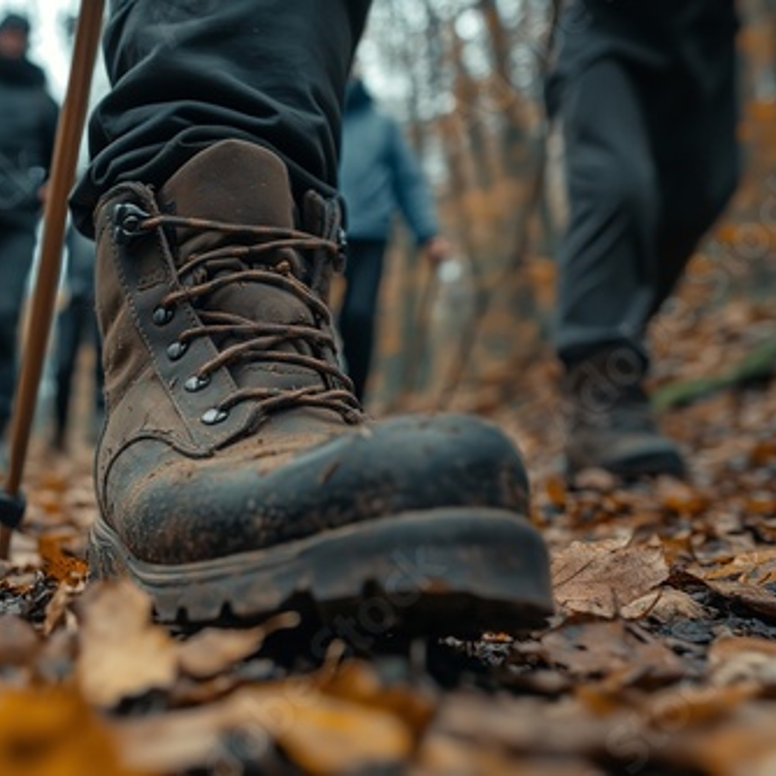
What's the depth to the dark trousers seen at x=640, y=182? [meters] 1.98
